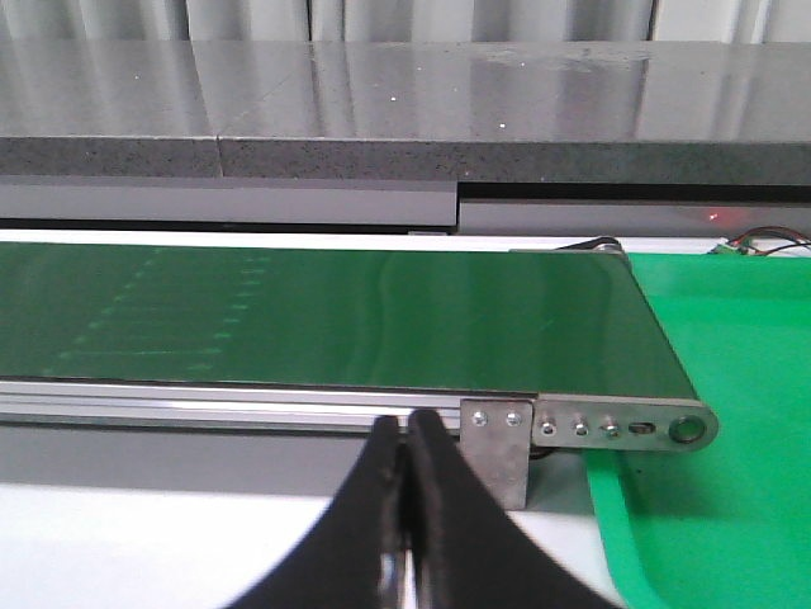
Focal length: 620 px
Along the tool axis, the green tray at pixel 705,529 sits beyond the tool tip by 14.9 centimetres.
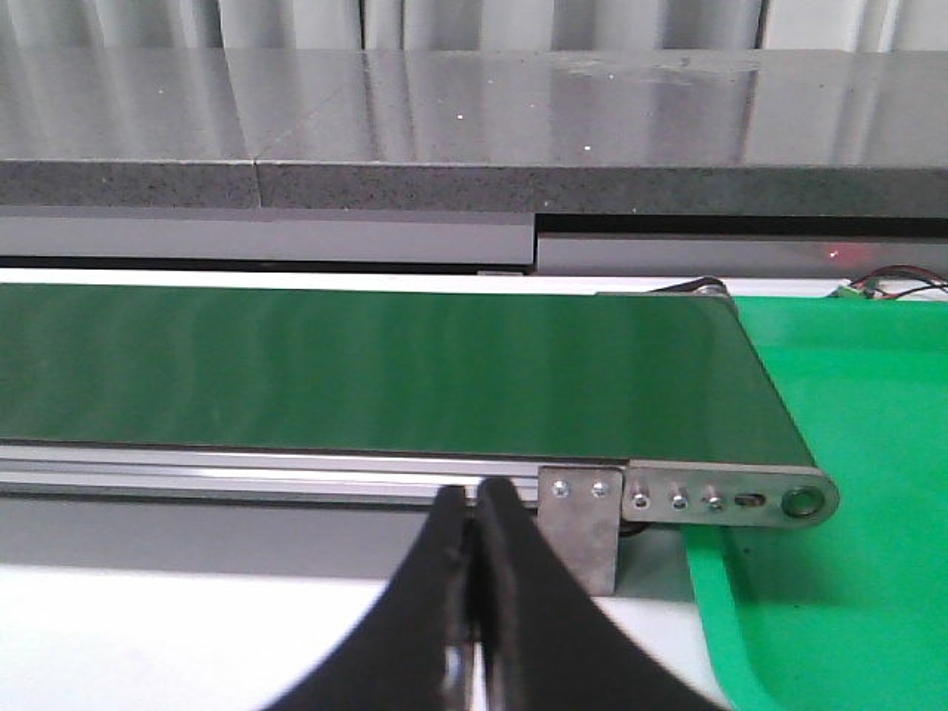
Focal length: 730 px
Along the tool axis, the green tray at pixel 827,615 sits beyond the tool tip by 15.1 centimetres.
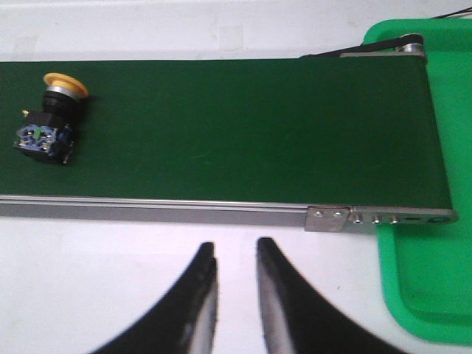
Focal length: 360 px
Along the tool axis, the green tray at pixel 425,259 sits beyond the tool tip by 18.6 centimetres.
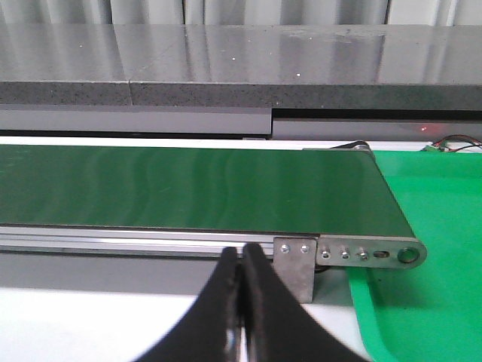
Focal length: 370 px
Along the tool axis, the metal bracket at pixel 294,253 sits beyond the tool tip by 15.8 centimetres.
